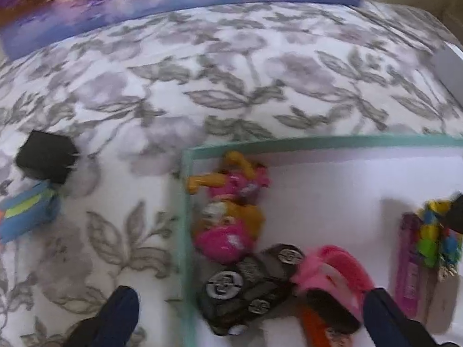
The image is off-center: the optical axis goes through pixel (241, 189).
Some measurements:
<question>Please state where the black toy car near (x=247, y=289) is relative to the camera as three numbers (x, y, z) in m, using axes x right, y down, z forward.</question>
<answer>(-0.001, 0.046, 0.154)</answer>
